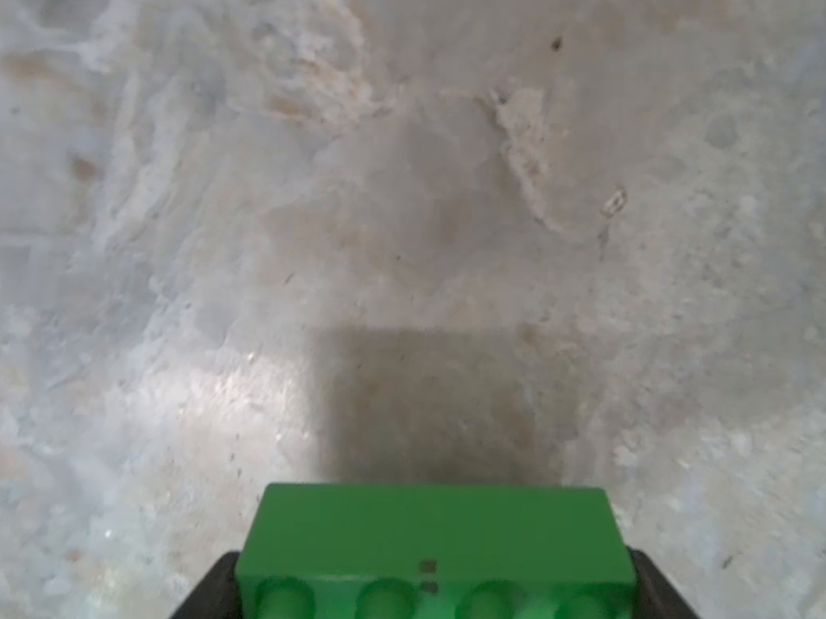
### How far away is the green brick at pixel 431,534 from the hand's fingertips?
1.4 cm

